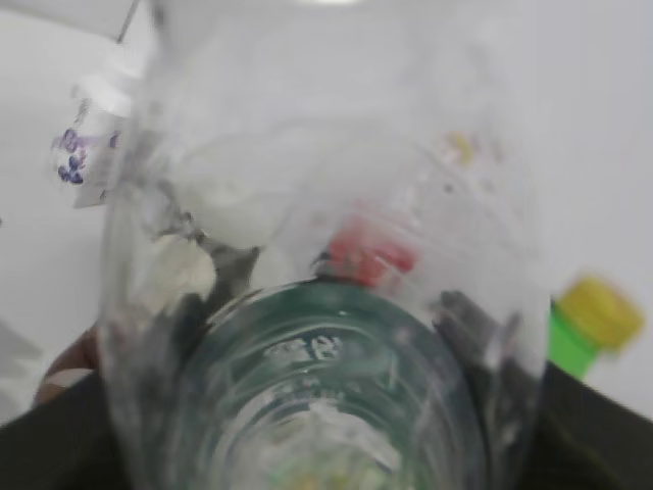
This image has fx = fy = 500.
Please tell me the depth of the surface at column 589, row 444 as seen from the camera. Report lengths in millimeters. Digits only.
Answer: 63
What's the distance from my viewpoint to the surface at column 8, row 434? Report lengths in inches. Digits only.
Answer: 2.6
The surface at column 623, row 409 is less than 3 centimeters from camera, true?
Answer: no
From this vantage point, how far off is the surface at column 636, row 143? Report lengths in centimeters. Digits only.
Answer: 41.3
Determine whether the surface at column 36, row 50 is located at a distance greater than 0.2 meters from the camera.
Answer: yes
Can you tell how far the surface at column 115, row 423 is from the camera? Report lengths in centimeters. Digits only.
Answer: 7.1
